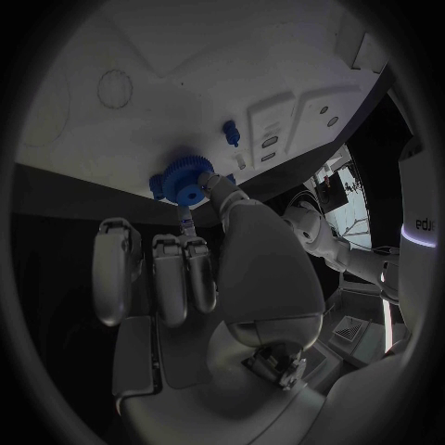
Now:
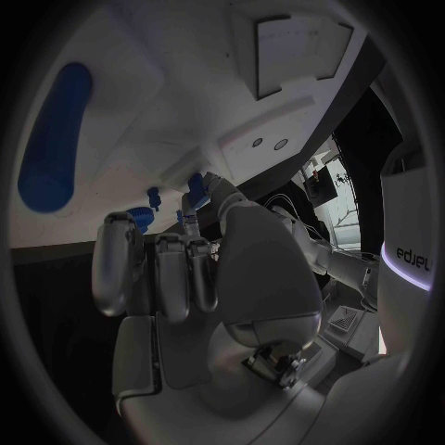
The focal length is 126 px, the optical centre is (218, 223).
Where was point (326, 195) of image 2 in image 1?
[337, 200]
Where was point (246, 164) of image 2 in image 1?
[303, 134]
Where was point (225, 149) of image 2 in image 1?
[306, 105]
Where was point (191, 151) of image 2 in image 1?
[284, 93]
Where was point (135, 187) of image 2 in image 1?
[221, 108]
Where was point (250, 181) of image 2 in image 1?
[290, 162]
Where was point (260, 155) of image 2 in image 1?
[316, 128]
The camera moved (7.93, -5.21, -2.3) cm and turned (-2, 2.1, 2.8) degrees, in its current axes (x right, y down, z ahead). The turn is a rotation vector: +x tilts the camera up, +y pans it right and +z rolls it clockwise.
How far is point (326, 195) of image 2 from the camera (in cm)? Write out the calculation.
In image 1: (337, 200)
Lens distortion: too large to triangulate
Estimated depth ≈ 112.9 cm
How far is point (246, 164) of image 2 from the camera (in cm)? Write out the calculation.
In image 1: (303, 134)
Lens distortion: too large to triangulate
Estimated depth ≈ 17.1 cm
